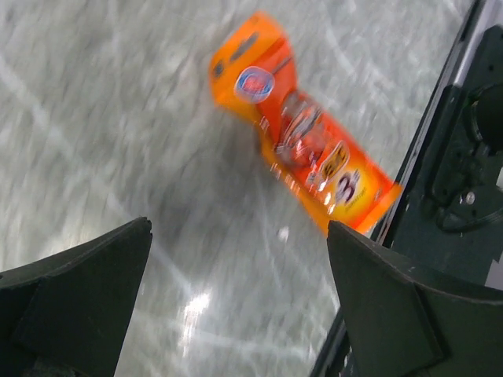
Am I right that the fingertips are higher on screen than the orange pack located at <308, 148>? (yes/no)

no

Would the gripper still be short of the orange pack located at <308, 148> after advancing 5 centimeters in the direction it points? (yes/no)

yes

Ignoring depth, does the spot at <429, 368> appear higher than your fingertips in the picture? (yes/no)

no

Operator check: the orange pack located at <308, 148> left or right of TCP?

right

